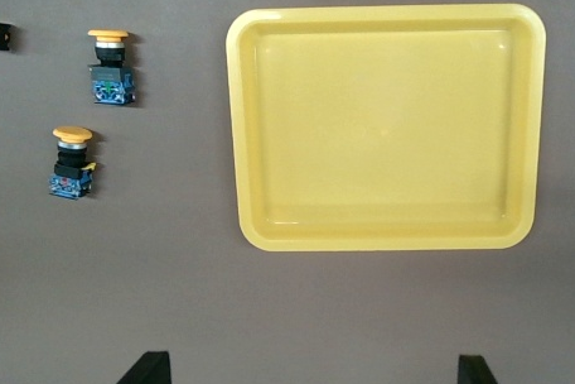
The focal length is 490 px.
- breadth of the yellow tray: 13 inches
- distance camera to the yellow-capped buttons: 21 inches
